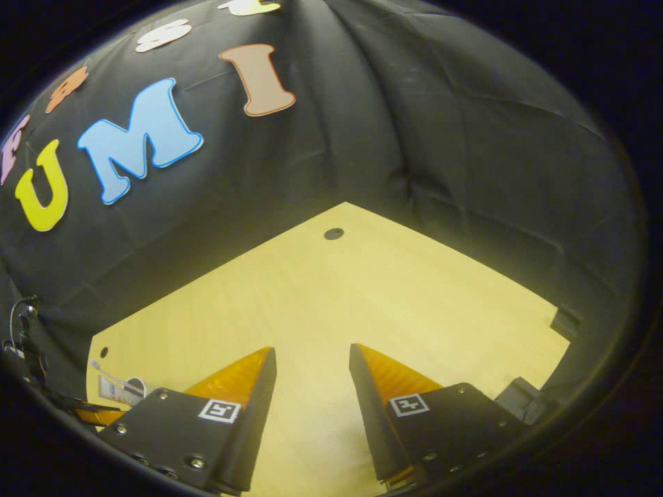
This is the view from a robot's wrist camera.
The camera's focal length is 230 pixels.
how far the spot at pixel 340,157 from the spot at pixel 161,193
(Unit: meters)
The spot at pixel 340,157 and the spot at pixel 161,193 sit about 0.556 meters from each other.
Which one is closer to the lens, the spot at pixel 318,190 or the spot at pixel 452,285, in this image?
Of the spot at pixel 318,190 and the spot at pixel 452,285, the lower depth value goes to the spot at pixel 452,285.
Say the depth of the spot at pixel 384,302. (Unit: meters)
The spot at pixel 384,302 appears at a camera distance of 0.396 meters.
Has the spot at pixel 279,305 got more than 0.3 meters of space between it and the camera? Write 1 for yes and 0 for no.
1
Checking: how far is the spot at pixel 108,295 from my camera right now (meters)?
In camera coordinates, the spot at pixel 108,295 has a depth of 0.478 meters.
